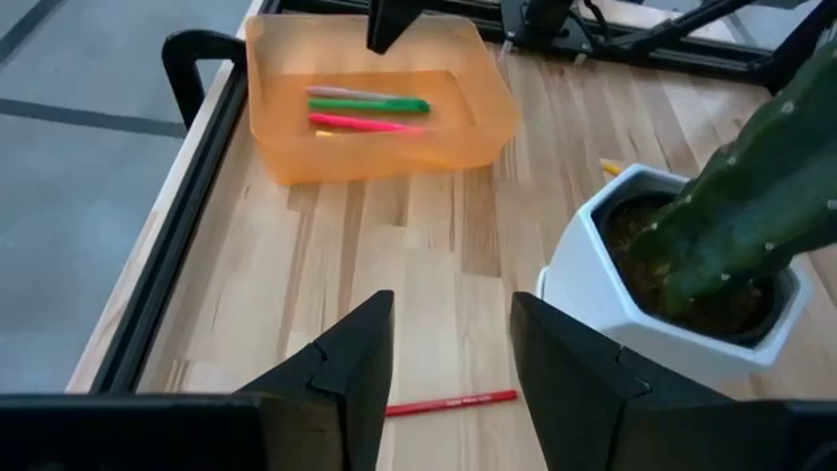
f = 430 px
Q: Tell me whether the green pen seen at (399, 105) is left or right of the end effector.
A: left
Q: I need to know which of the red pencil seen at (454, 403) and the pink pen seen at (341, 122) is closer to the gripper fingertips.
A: red pencil
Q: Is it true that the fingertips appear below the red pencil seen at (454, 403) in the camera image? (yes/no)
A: No.
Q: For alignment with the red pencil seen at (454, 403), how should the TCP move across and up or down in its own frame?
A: Right: 1.4 cm and down: 17.2 cm.
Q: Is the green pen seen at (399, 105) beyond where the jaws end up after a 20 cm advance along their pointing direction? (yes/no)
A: Yes.
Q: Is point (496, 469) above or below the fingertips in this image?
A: Below.
